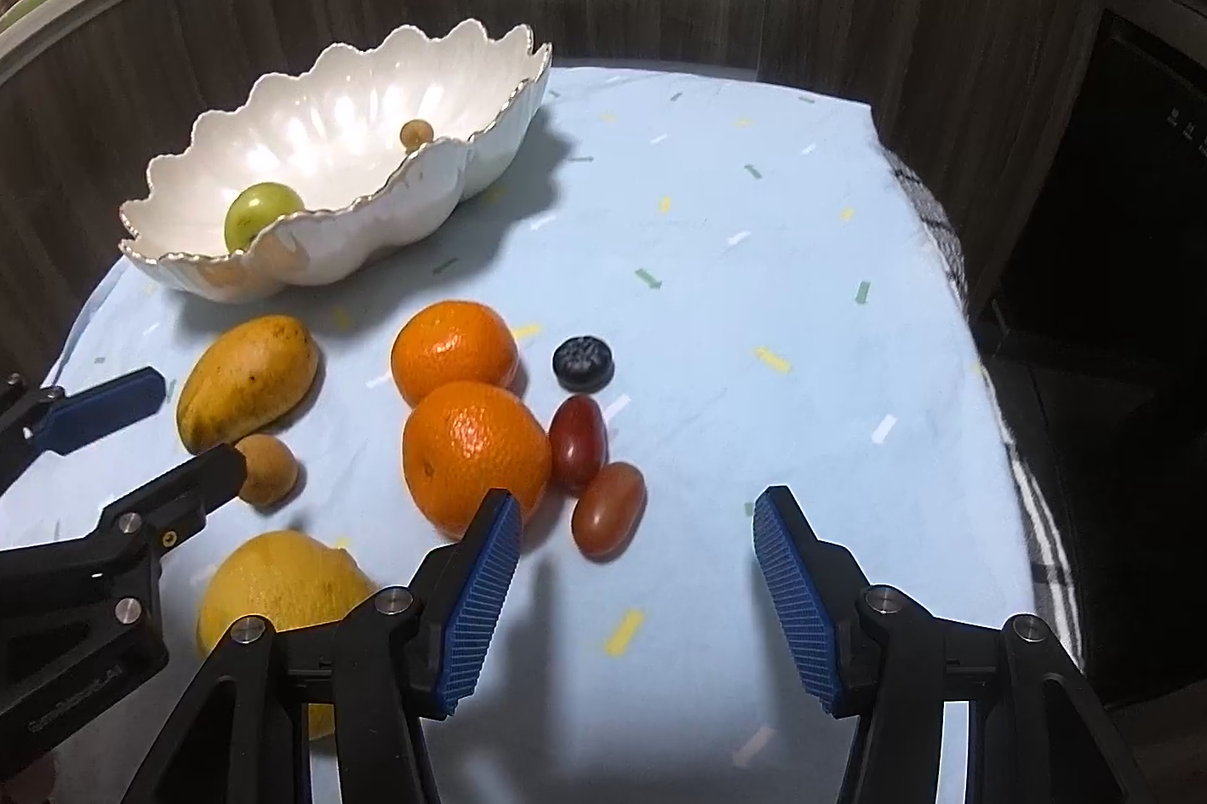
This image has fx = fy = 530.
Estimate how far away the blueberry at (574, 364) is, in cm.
19.1
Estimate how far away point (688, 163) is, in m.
0.295
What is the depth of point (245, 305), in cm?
22.6
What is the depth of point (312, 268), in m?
0.188
